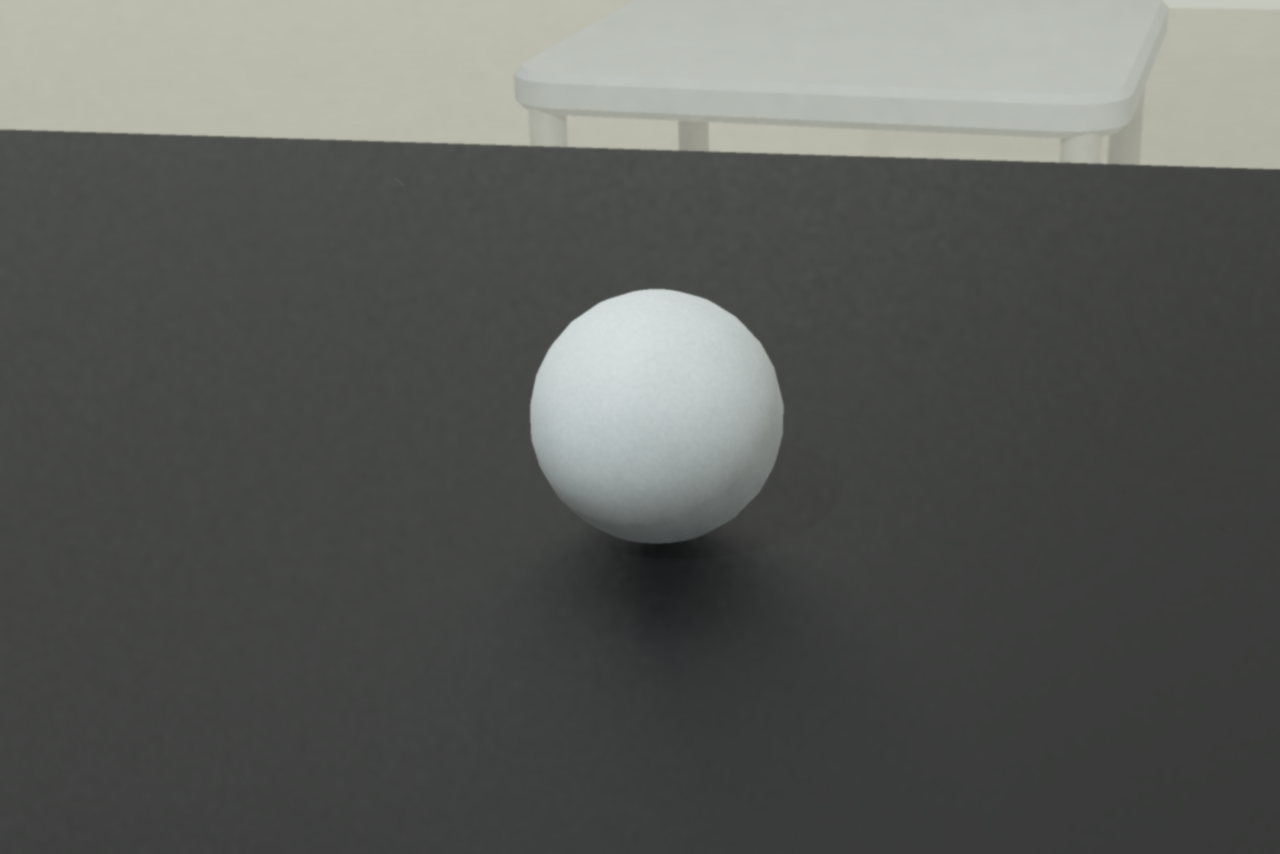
Input: The spot at pixel (304, 241) vs the spot at pixel (703, 513), which is nearer the lens?
Output: spot at pixel (703, 513)
Input: The spot at pixel (893, 526) vs the spot at pixel (198, 748), which is nearer the lens?
Output: spot at pixel (198, 748)
Input: What distance is the ball seen at (656, 416) from the camera at? Measure in millimeters. A rough figure will do.
Output: 332
Input: Need depth of the spot at pixel (629, 403) from the camera. Measure in millimeters. A rough figure will do.
Output: 333
